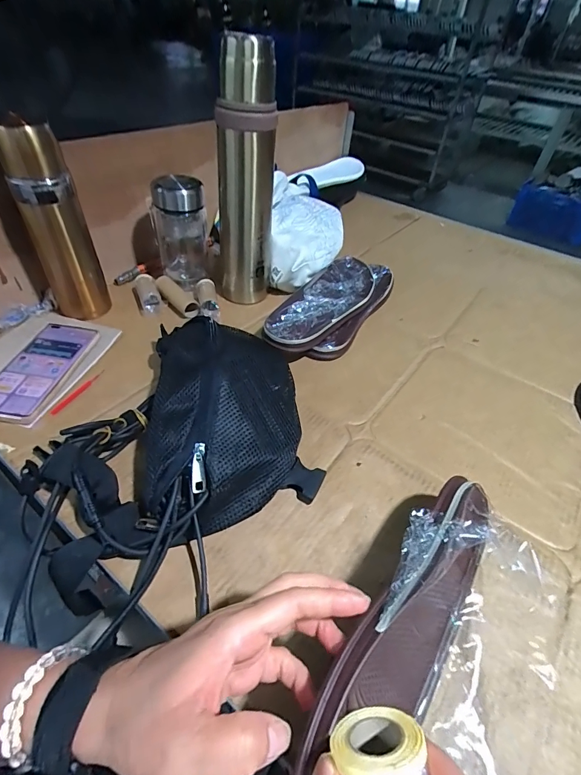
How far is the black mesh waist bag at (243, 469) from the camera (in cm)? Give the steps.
Edges: (50, 557), (300, 434)
Physical span across the view ≈ 29.5 cm
Span in pixels = sqrt((300 - 50)^2 + (557 - 434)^2) = 279 px
Focal length ≈ 380 px
Depth = focal length * physical span / span in pixels = 380 * 29.5 / 279 = 40.2 cm
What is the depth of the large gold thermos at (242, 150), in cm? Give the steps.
Edges: (247, 34), (245, 304)
Physical span across the view ≈ 38.5 cm
Span in pixels = sqrt((247 - 245)^2 + (304 - 34)^2) = 270 px
Depth = focal length * physical span / span in pixels = 380 * 38.5 / 270 = 54.2 cm
